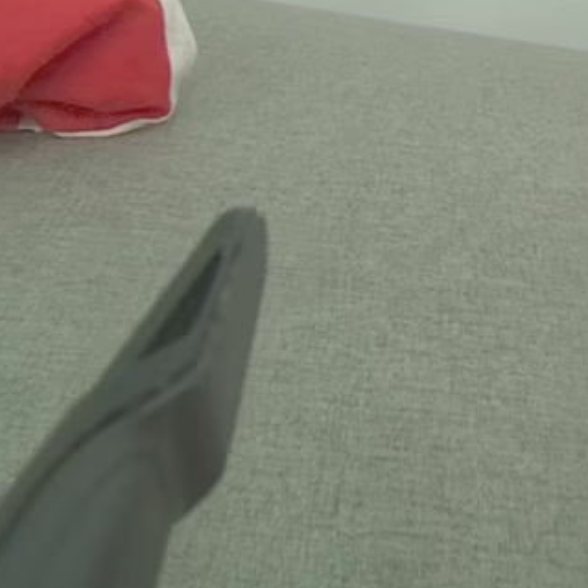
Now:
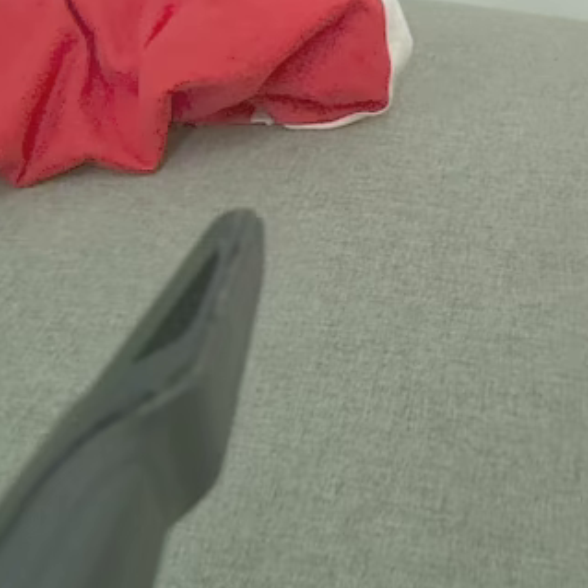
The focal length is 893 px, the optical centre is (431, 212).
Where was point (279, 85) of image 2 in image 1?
[42, 90]
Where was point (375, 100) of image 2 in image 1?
[155, 106]
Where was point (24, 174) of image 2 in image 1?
out of view
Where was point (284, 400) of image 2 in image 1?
[19, 439]
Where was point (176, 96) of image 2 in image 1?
out of view
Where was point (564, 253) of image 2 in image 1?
[345, 268]
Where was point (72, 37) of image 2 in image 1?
out of view
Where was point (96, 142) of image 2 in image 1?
out of view
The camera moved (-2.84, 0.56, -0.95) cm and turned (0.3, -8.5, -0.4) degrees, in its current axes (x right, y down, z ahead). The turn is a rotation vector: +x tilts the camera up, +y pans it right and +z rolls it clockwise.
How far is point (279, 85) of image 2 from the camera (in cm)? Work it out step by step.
In image 1: (42, 90)
Lens distortion: small
Without the rotation = (42, 90) rotated by (-0.3, 8.5, 0.4) degrees = (192, 99)
Shift in x = 192 - 279 = -87 px
Pixels from centre = 192 - 431 = -239 px
Depth = (focal length × move right - pixels from centre × move ahead) / shift = (893 × (-2.84) - (-239) × (-0.95)) / (-87) = (-2536.12 - 227.05) / (-87) = -2763.17 / (-87) = 31.8 cm
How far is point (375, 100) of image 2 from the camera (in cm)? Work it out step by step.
In image 1: (155, 106)
Lens distortion: small
Without the rotation = (155, 106) rotated by (-0.3, 8.5, 0.4) degrees = (296, 113)
Shift in x = 296 - 375 = -79 px
Pixels from centre = 296 - 431 = -135 px
Depth = (focal length × move right - pixels from centre × move ahead) / shift = (893 × (-2.84) - (-135) × (-0.95)) / (-79) = (-2536.12 - 128.25) / (-79) = -2664.37 / (-79) = 33.7 cm
